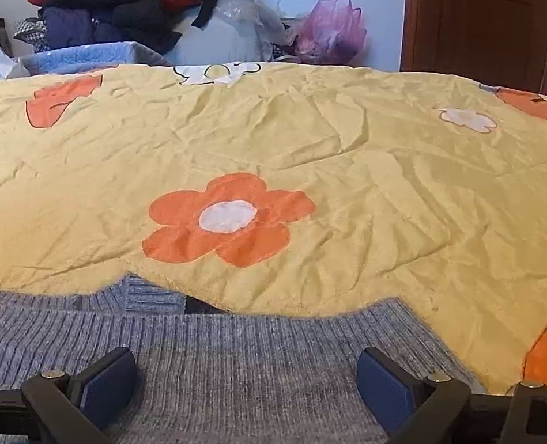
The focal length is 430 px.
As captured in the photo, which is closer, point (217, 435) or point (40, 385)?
point (40, 385)

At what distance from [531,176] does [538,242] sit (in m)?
0.103

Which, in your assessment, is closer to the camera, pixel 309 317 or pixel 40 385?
pixel 40 385

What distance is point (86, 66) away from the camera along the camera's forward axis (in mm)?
657

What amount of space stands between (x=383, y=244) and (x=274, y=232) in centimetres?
5.8

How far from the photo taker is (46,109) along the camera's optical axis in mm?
407

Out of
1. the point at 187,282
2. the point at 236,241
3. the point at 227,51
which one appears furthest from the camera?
the point at 227,51

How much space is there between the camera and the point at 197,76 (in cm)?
49.0

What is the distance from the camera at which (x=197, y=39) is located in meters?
1.579

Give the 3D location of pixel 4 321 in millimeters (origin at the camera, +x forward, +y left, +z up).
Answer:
(157, 117, -42)

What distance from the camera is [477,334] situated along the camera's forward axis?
164mm

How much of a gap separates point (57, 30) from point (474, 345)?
163.2 cm

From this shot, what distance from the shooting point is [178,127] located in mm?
362

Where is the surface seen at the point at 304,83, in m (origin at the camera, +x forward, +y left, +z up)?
(0.456, -0.035, 0.153)

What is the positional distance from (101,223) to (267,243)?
10.2 centimetres

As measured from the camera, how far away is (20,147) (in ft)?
1.125

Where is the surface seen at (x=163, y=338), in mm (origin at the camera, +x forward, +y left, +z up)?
(157, 42, -44)

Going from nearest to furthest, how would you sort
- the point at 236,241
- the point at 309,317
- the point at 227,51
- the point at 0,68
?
the point at 309,317 < the point at 236,241 < the point at 0,68 < the point at 227,51

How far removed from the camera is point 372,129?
357 mm

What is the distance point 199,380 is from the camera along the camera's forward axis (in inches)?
5.43

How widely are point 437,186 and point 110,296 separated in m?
0.212

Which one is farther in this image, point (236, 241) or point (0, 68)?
point (0, 68)

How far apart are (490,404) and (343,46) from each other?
195.5 cm
